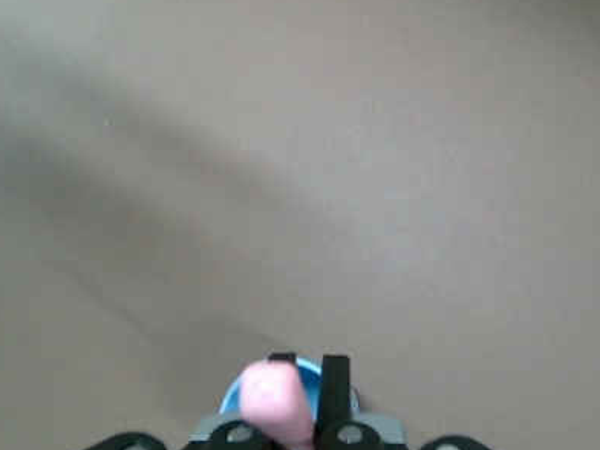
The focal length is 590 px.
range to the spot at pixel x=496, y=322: 16.9 in
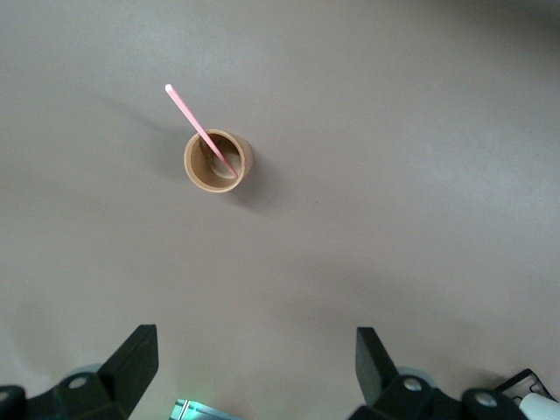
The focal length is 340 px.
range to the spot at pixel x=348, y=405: 26.0 in
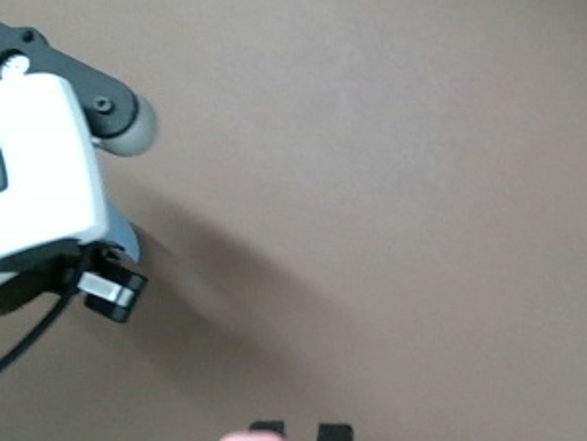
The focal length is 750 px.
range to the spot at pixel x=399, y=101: 21.4 in
